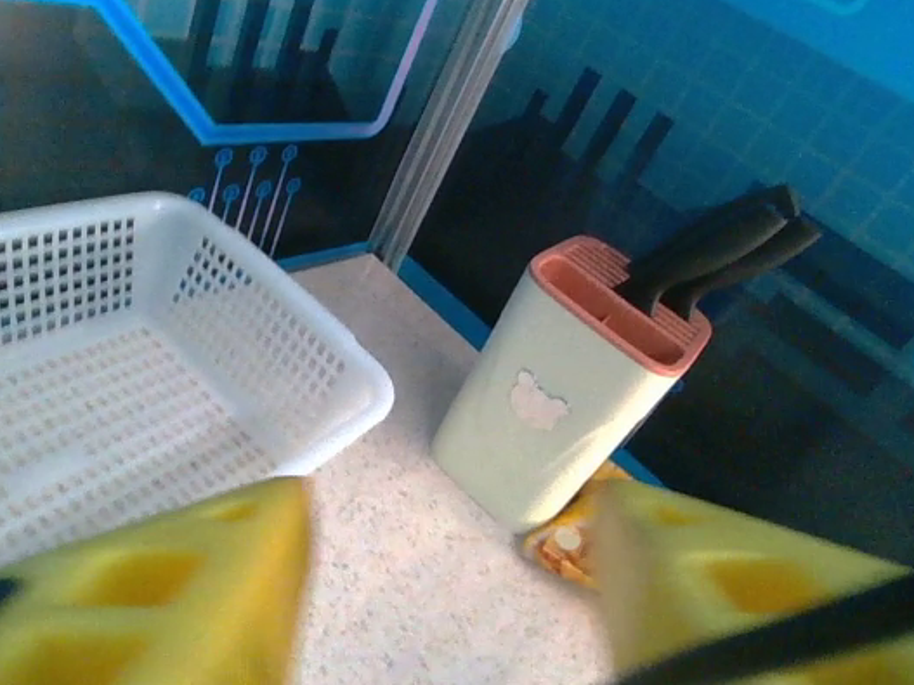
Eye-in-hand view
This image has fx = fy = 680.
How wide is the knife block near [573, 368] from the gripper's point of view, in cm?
roughly 12.1 centimeters
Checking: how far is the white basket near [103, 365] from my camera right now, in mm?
Looks like 504 millimeters.
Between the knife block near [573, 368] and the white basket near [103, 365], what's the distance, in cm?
Looks like 34.8 centimeters.
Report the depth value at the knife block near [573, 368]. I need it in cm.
It's 47.3 centimeters away.
